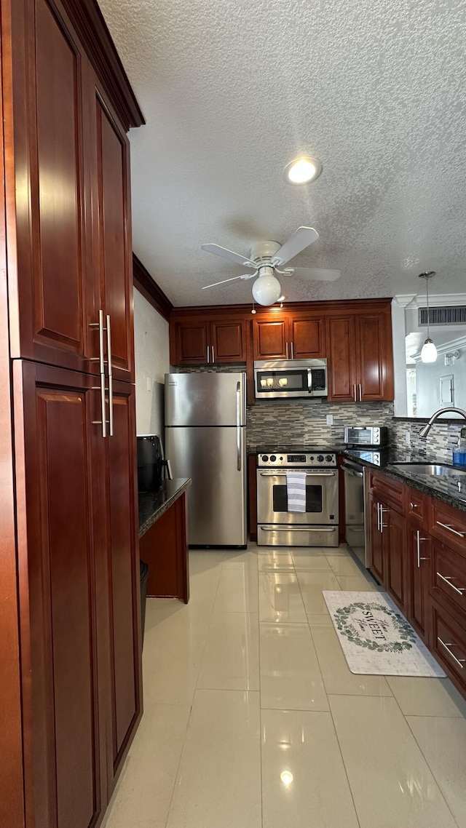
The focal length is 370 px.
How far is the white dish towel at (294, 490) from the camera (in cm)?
347.1
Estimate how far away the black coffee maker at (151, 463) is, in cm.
217.2
